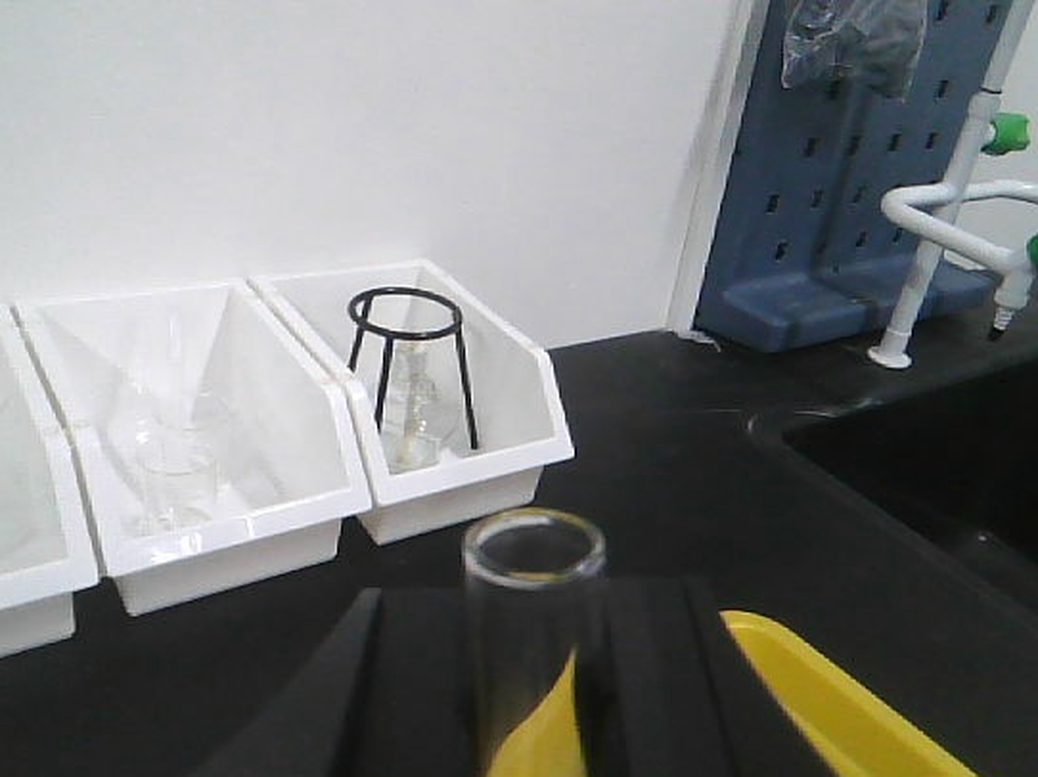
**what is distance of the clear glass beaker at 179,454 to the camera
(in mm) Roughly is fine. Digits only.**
704

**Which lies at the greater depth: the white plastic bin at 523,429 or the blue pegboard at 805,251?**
blue pegboard

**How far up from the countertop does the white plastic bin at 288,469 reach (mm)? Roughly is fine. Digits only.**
114

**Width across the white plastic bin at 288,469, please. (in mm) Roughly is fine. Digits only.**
152

